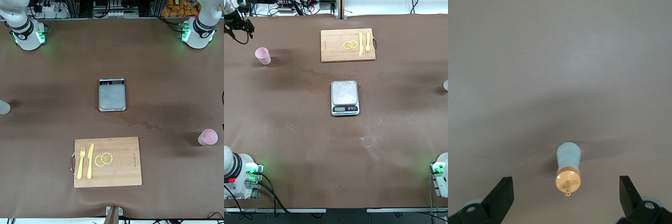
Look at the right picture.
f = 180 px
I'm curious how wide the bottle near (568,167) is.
Something like 4.7 cm.
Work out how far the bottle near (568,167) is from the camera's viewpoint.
Somewhere near 39.4 cm.
